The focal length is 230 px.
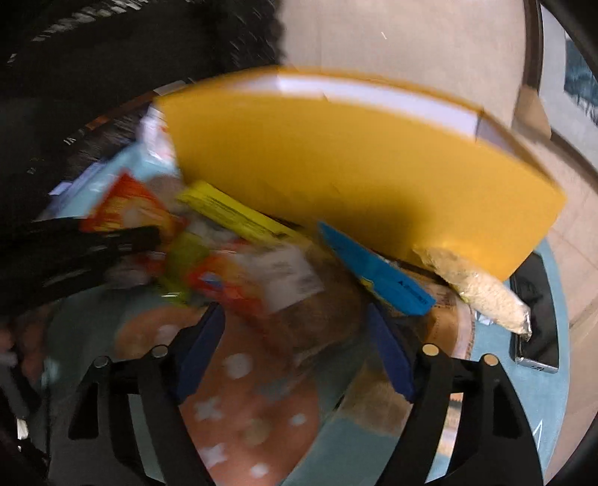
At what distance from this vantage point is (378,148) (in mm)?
110

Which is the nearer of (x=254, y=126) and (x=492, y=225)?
(x=492, y=225)

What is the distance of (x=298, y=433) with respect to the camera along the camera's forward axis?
0.10 m

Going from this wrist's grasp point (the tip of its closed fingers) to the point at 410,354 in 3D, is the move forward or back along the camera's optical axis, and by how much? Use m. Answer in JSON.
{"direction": "back", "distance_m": 0.059}

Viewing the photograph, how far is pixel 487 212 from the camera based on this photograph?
9.8 cm

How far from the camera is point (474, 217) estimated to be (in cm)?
10.5

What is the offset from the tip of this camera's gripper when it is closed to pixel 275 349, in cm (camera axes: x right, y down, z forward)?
(-1.5, 3.2, 0.9)

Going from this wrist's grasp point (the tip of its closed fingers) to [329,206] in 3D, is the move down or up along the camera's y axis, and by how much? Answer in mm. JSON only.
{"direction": "up", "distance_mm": 62}

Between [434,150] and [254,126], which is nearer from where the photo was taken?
[434,150]

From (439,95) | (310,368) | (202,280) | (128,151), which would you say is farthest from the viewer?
(128,151)

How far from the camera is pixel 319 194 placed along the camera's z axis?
0.499 feet

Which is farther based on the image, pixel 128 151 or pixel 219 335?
pixel 128 151

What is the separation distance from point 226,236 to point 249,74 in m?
0.23

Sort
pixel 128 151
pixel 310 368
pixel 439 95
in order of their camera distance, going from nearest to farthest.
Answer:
pixel 310 368 → pixel 439 95 → pixel 128 151

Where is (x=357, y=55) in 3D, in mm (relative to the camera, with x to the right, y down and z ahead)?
(136, -425, 371)

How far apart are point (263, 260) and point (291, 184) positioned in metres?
0.06

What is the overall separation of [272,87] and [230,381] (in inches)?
14.90

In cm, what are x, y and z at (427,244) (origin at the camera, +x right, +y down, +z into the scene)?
(8.8, 0.0, 13.7)

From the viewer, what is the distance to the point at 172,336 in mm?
141

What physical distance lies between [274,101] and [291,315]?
0.12 meters

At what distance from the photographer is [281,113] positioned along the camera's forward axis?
12.0 cm

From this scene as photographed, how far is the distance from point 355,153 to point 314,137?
0.03 m

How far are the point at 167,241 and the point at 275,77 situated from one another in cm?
30.5

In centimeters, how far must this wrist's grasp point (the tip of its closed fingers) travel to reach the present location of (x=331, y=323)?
2.2

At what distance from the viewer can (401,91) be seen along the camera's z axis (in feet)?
0.78

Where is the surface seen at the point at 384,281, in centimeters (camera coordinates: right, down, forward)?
(4.5, 1.9, 11.0)

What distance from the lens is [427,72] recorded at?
1.057 feet
